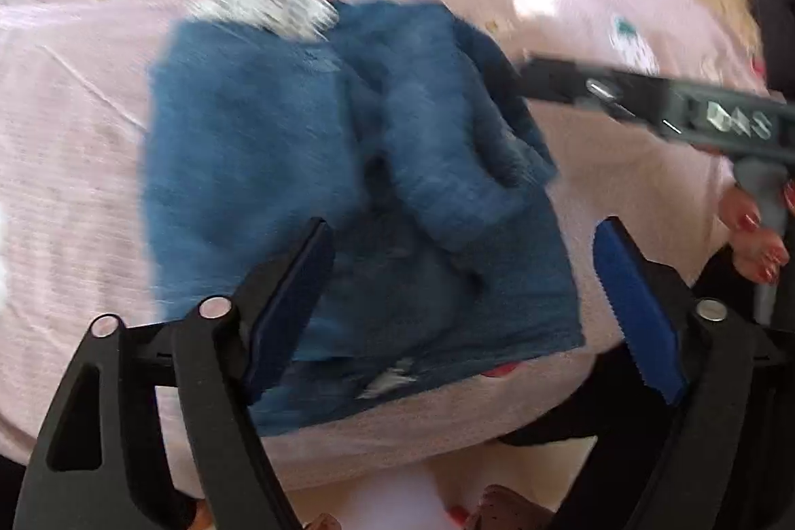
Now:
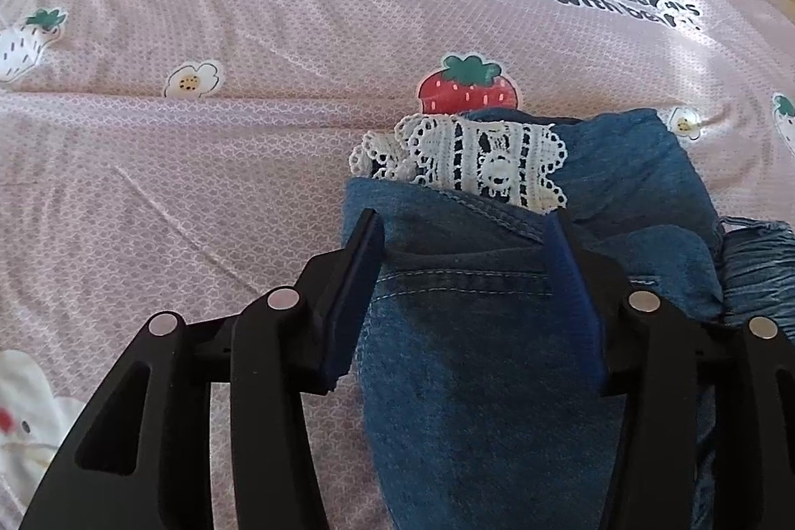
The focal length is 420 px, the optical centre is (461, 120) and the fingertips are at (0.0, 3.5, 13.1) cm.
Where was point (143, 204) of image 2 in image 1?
[57, 64]
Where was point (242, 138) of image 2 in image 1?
[129, 23]
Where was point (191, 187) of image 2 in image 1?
[91, 52]
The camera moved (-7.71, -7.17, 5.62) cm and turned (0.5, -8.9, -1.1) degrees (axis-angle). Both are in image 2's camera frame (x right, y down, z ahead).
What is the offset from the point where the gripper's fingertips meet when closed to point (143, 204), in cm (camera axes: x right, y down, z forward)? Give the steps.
In image 1: (57, 64)
Lens distortion: too large to triangulate
Depth ≈ 13.9 cm
Right of the camera ≈ -13.7 cm
Down from the camera ≈ 3.6 cm
Offset = (right, down, depth) - fingertips = (-13.7, 3.6, 13.9) - (0.0, 3.5, 13.1) = (-13.7, 0.1, 0.8) cm
Between the fingers? no
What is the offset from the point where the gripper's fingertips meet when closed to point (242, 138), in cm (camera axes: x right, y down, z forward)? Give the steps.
In image 1: (129, 23)
Lens distortion: too large to triangulate
Depth ≈ 17.5 cm
Right of the camera ≈ -10.1 cm
Down from the camera ≈ 0.8 cm
Offset = (right, down, depth) - fingertips = (-10.1, 0.8, 17.5) - (0.0, 3.5, 13.1) = (-10.1, -2.7, 4.4) cm
Between the fingers? no
